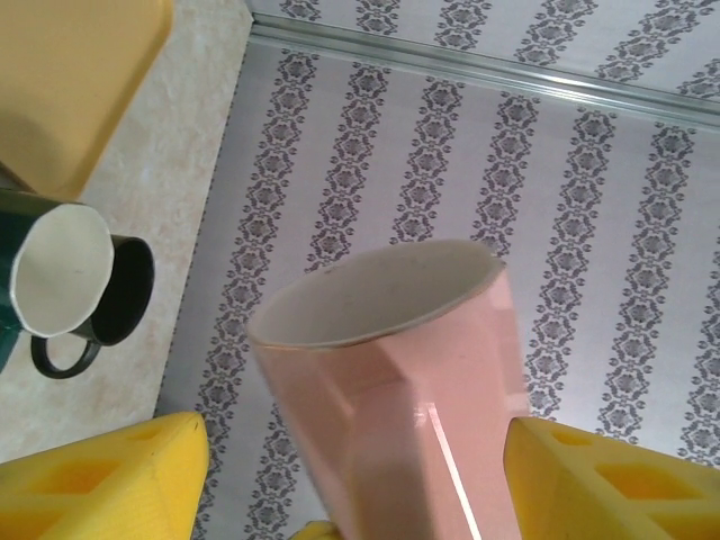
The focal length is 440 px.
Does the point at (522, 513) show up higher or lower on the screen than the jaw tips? lower
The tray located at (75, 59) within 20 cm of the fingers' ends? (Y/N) N
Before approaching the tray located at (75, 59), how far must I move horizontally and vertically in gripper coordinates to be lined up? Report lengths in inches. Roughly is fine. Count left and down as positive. (+10, -3)
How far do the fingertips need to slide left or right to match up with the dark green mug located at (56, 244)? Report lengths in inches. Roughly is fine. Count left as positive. +8
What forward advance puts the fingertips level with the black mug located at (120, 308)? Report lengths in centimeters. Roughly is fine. 26
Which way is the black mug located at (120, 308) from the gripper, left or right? left
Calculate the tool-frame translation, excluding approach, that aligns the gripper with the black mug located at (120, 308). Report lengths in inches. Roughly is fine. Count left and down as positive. (+8, +5)
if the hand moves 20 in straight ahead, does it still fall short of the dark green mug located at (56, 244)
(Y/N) N
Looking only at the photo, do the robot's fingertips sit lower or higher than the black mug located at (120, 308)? lower
